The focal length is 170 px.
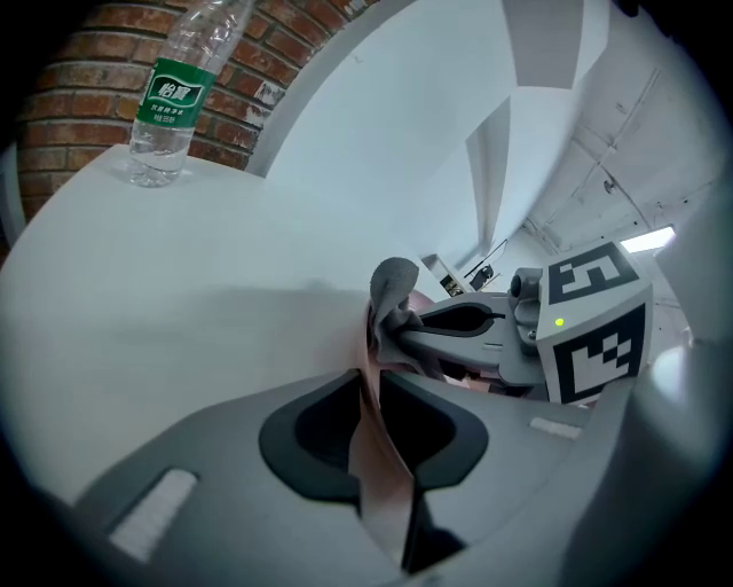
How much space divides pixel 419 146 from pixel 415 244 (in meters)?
0.98

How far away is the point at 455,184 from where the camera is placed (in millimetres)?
921

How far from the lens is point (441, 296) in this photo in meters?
0.49

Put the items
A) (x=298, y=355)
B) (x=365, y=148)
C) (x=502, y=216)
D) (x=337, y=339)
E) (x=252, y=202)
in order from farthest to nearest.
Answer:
(x=502, y=216) → (x=365, y=148) → (x=252, y=202) → (x=337, y=339) → (x=298, y=355)

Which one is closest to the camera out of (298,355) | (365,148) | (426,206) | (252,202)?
(298,355)

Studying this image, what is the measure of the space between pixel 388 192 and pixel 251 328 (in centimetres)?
48.3

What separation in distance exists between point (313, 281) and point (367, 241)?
225mm

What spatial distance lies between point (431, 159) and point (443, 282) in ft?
4.72

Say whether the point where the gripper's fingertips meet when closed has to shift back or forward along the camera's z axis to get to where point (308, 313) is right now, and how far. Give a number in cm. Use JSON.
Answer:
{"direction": "forward", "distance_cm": 3.1}

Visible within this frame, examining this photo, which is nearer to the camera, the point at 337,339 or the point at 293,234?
the point at 337,339

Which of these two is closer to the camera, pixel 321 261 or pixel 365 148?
pixel 321 261

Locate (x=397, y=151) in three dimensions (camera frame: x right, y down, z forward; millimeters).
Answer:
(69, -330, 354)

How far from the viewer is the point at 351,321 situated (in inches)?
6.66

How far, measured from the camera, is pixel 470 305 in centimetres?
15.1

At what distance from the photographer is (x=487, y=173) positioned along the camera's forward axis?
985 millimetres

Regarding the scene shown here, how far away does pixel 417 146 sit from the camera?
362mm

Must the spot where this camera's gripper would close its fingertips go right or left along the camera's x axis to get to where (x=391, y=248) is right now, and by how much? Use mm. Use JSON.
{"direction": "right", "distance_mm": 51}

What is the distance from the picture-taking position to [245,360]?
0.274 feet

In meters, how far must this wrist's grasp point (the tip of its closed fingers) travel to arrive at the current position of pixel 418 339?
0.05

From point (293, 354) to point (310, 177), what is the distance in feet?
1.11

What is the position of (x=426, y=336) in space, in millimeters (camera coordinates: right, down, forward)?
(49, 42, 142)

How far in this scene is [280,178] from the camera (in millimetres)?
269

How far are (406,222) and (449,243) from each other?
3.256 ft

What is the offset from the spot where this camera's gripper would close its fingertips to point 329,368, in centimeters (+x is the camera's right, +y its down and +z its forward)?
(-3.8, 0.6, 0.9)

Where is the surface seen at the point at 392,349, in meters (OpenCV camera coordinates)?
(0.022, 0.058, 0.158)

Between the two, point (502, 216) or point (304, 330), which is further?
point (502, 216)

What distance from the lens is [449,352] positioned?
0.385 ft
